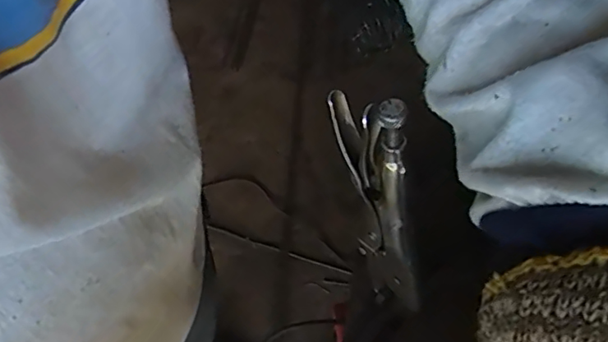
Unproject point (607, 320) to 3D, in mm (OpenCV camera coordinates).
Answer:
(69, 34, 123)

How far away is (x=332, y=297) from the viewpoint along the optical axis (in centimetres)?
122.4

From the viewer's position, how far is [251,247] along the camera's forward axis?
49.88 inches

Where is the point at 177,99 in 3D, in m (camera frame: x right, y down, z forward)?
(-0.062, -0.035, 0.261)

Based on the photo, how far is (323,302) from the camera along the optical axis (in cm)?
121.9

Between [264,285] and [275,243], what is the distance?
0.333 feet

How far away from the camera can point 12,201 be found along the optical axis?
0.570 feet

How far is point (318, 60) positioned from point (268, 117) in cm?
23.1

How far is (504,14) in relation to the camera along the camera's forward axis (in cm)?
16.9

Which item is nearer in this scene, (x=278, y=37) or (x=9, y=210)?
(x=9, y=210)

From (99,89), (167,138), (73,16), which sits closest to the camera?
(73,16)

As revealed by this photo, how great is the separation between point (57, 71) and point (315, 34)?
4.772 feet

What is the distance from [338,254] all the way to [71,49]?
1.116 metres

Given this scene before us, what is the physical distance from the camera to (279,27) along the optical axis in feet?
5.417

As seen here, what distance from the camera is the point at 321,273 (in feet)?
4.072

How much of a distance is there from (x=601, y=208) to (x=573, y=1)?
6.5 cm

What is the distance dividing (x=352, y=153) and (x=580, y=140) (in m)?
0.143

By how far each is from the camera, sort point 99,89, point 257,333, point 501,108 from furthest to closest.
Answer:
point 257,333, point 99,89, point 501,108

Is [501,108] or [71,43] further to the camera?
[71,43]

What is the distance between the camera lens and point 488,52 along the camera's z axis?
17.4 centimetres

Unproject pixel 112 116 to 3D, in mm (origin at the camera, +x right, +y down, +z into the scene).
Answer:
(-79, -23, 222)

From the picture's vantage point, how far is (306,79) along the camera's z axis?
5.140 ft

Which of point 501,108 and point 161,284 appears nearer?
point 501,108
